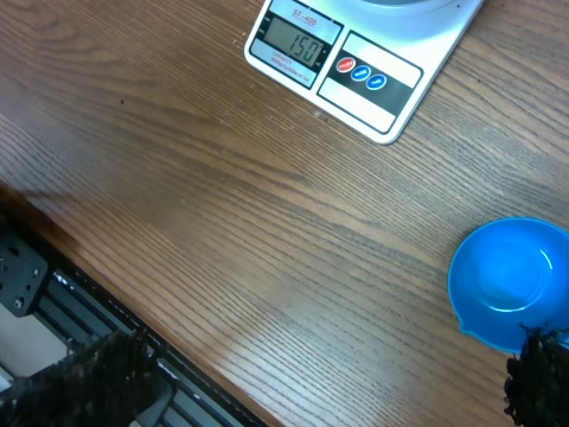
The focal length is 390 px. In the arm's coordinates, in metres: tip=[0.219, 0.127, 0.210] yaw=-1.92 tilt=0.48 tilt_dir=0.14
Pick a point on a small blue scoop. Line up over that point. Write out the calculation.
Small blue scoop: at (522, 282)
Going straight down, the gripper lands at: (399, 252)
Offset right in the picture ≈ 0.090 m
Offset up in the picture ≈ -0.020 m
Picture right, in the arm's axes = (cos(yaw), sin(yaw)) = (cos(-1.92), sin(-1.92)) = (-0.342, -0.940)
Picture up, in the arm's axes = (-sin(yaw), cos(yaw)) = (0.940, -0.342)
Move = offset right × picture right + offset up × picture up = 0.090 × (-0.342, -0.940) + (-0.020) × (0.940, -0.342) = (-0.050, -0.078) m
Target = tip + move = (0.219, 0.127) + (-0.050, -0.078) = (0.169, 0.049) m
Length of the move = √((-0.050)² + (-0.078)²) = 0.093 m
Already lined up (within 0.02 m)? 0.093 ≥ 0.02, so no
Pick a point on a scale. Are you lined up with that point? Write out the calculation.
Scale: at (356, 52)
Going straight down, the gripper lands at: (399, 252)
Offset right in the picture ≈ -0.032 m
Offset up in the picture ≈ 0.156 m
Picture right, in the arm's axes = (cos(yaw), sin(yaw)) = (cos(-1.92), sin(-1.92)) = (-0.342, -0.940)
Picture up, in the arm's axes = (-sin(yaw), cos(yaw)) = (0.940, -0.342)
Move = offset right × picture right + offset up × picture up = -0.032 × (-0.342, -0.940) + 0.156 × (0.940, -0.342) = (0.158, -0.023) m
Target = tip + move = (0.219, 0.127) + (0.158, -0.023) = (0.377, 0.104) m
Length of the move = √(0.158² + (-0.023)²) = 0.160 m
Lined up (within 0.02 m)? 0.160 ≥ 0.02, so no
